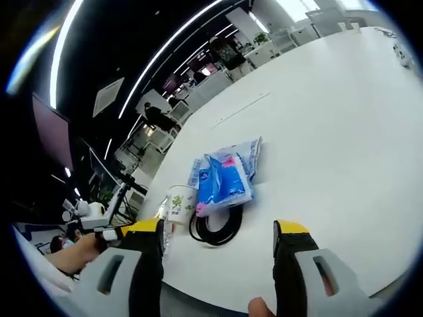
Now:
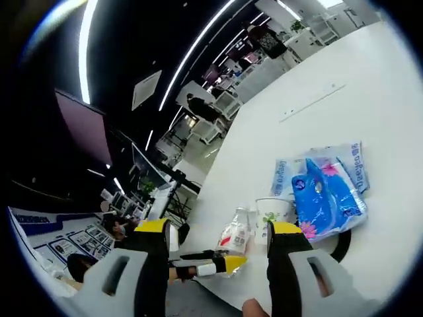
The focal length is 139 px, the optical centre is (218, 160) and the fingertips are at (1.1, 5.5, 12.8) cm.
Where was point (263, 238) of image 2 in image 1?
[172, 215]
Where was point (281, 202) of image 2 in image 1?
[187, 188]
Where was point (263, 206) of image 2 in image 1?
[173, 191]
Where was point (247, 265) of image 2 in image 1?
[172, 245]
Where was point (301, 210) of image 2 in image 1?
[200, 194]
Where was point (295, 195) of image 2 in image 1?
[199, 184]
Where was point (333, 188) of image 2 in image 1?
[227, 176]
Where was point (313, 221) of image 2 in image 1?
[206, 201]
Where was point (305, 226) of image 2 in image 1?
[200, 205]
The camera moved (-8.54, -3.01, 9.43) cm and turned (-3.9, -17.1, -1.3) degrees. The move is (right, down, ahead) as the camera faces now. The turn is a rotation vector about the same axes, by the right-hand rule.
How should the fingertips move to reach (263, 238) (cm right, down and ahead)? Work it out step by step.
Match in image 1: (172, 215)
Lens distortion: too large to triangulate
Estimated depth ≈ 18.9 cm
Right of the camera ≈ 7.2 cm
Down from the camera ≈ 12.4 cm
From the fingertips = (right, down, depth) - fingertips = (7.2, 12.4, 18.9) - (1.1, 5.5, 12.8) = (6.1, 6.9, 6.1) cm
Would the fingertips close on that exact spot? no
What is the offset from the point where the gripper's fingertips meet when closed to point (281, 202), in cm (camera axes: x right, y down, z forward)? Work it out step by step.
Match in image 1: (187, 188)
Lens distortion: too large to triangulate
Estimated depth ≈ 20.5 cm
Right of the camera ≈ 10.5 cm
Down from the camera ≈ 6.9 cm
From the fingertips = (right, down, depth) - fingertips = (10.5, 6.9, 20.5) - (1.1, 5.5, 12.8) = (9.4, 1.4, 7.7) cm
Would the fingertips close on that exact spot? no
